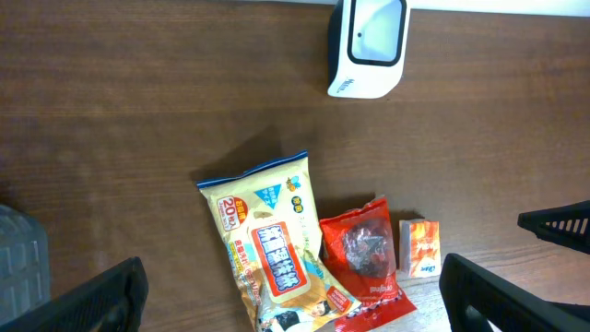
1. fingertips to the packet at (296, 298), forward component along the approach axis only? A rough figure will do.
168 millimeters
2. Calculate the tool-frame translation, excluding approach, that aligns the gripper with the packet at (296, 298). A rough figure will do.
Right by 1 millimeter, down by 212 millimeters
